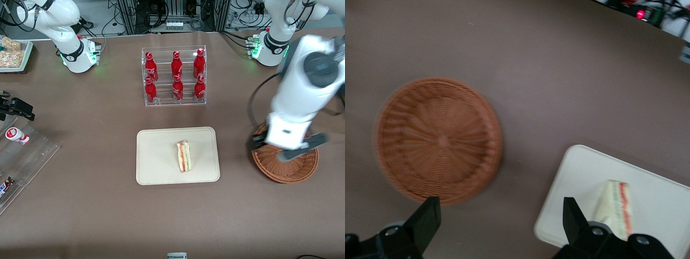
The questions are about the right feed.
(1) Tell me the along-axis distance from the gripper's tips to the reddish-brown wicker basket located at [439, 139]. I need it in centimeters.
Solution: Roughly 35.3 centimeters ahead of the tips.
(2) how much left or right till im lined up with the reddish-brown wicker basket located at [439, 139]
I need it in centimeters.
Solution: Roughly 18.2 centimeters left for the reddish-brown wicker basket located at [439, 139].
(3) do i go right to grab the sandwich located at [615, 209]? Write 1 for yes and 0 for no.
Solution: 1
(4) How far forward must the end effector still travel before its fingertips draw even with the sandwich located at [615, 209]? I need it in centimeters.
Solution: 28.8 centimeters from the fingertips.
